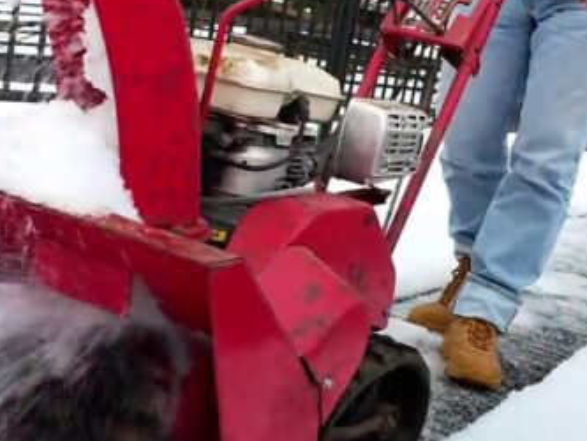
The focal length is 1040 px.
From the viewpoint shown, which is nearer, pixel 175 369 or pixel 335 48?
pixel 175 369

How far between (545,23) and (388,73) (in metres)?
3.65

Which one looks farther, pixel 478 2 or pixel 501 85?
pixel 501 85

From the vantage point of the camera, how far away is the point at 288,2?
488 centimetres

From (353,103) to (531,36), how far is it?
984 millimetres

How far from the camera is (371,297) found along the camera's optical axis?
1723mm

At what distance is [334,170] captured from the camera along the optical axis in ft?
6.00

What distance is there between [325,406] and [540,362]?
140cm

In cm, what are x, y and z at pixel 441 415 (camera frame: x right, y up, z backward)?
(32, -42, -220)

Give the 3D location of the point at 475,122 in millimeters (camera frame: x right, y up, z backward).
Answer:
(488, 264, -2770)

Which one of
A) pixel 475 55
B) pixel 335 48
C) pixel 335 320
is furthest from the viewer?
pixel 335 48

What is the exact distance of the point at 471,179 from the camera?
2.86 metres

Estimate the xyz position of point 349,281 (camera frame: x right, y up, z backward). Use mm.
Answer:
(90, -97, -1651)

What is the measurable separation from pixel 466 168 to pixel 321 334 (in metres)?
1.53

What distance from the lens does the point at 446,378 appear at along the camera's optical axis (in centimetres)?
243

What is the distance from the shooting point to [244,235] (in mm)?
1482

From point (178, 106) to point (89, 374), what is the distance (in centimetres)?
37

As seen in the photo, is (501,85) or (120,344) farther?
(501,85)

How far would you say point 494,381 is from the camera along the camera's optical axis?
2.40 metres

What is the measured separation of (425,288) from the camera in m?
3.27

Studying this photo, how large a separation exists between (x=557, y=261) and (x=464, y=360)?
1863 millimetres

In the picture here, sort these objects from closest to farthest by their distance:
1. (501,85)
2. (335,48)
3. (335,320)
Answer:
(335,320) < (501,85) < (335,48)

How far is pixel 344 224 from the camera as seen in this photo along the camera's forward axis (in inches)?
62.5
